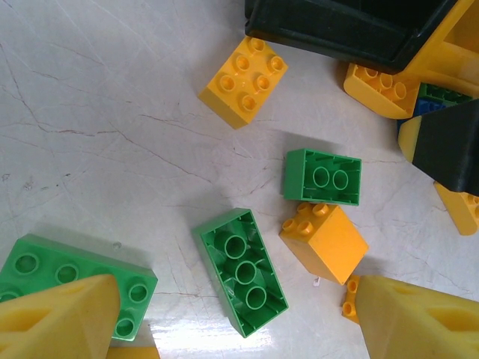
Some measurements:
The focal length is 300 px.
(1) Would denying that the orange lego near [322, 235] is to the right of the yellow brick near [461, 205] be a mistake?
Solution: no
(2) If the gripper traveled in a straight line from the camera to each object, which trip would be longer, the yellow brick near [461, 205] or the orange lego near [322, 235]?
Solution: the yellow brick
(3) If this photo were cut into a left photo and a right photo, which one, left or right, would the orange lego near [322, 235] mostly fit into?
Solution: right
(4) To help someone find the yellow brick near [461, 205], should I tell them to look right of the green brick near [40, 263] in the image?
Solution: yes
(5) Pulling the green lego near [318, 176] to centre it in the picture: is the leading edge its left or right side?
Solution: left
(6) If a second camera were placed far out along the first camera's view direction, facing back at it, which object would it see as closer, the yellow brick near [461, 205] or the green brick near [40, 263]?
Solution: the yellow brick
